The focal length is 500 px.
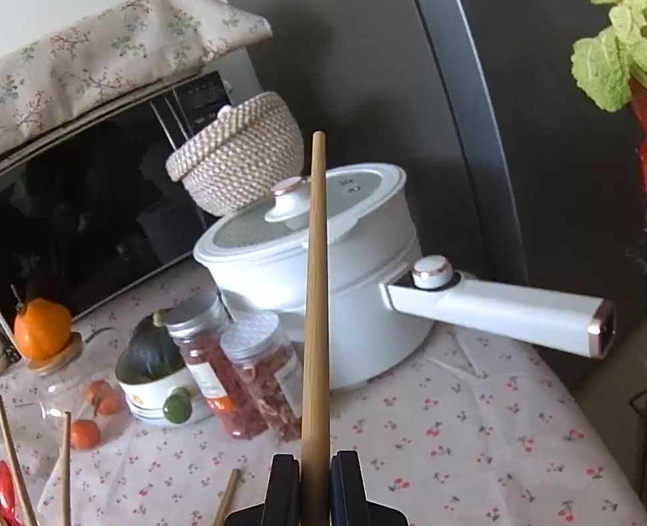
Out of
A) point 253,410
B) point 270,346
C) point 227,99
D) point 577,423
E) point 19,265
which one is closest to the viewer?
point 577,423

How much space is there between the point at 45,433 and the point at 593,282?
0.92 m

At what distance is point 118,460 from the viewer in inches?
20.31

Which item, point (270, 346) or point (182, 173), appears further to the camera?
point (182, 173)

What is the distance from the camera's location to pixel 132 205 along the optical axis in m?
0.69

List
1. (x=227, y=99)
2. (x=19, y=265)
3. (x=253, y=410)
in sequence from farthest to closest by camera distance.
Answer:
(x=227, y=99), (x=19, y=265), (x=253, y=410)

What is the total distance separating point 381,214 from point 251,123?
19.8 cm

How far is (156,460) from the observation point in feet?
1.64

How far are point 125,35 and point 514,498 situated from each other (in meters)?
0.71

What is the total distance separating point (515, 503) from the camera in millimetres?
313

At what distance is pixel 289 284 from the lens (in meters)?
0.45

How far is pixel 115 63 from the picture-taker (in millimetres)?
609

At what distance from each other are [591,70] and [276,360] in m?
0.35

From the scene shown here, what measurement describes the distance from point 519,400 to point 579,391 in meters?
0.45

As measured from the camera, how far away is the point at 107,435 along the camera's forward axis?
0.57 m

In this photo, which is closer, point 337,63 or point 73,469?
point 73,469

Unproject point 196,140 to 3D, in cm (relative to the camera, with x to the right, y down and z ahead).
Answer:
(-14.0, -14.0, 53.6)

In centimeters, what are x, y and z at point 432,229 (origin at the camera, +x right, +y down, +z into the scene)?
(16.7, -5.3, 75.6)

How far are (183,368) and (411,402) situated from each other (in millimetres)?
260

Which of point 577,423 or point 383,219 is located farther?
point 383,219

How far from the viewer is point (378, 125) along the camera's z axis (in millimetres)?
750

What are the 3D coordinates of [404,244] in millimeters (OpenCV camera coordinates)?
(79, -19, 486)

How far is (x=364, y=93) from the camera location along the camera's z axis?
0.74m
